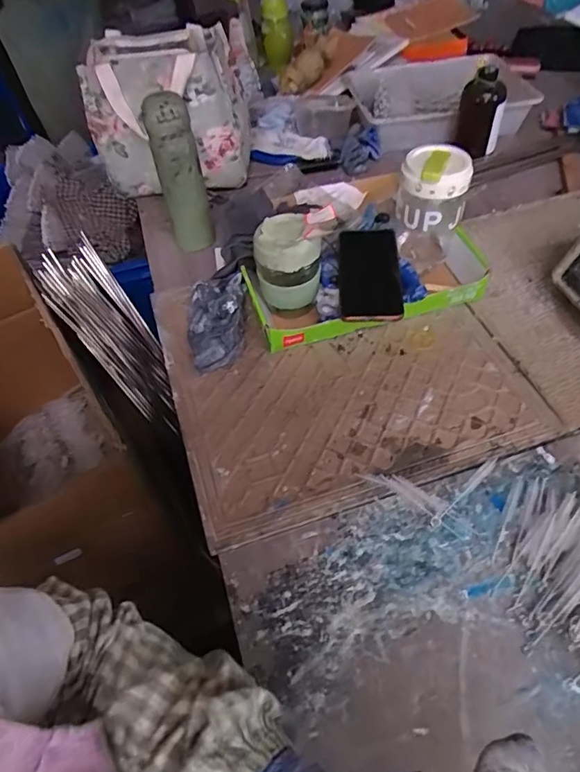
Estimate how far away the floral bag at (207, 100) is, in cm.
84.6
